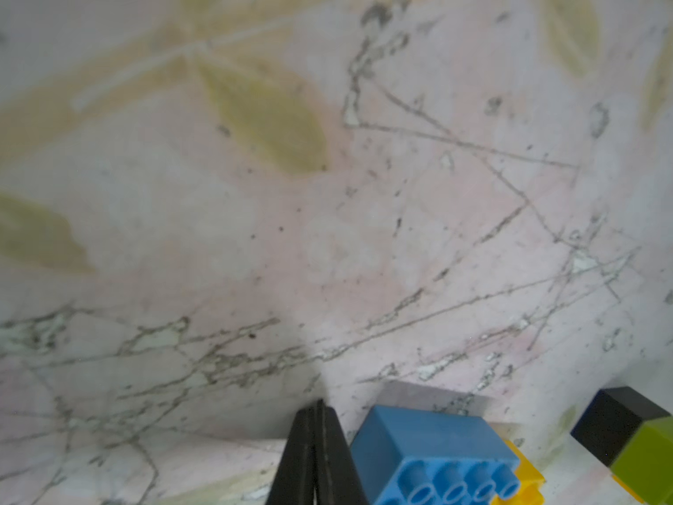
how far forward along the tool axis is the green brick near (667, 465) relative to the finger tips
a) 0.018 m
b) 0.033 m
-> a)
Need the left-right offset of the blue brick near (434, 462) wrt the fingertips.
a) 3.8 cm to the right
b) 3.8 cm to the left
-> a)
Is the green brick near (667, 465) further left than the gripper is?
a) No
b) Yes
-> a)
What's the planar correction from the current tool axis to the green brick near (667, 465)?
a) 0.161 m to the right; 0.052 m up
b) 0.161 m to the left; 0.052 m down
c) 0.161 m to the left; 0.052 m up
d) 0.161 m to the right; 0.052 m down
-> d)
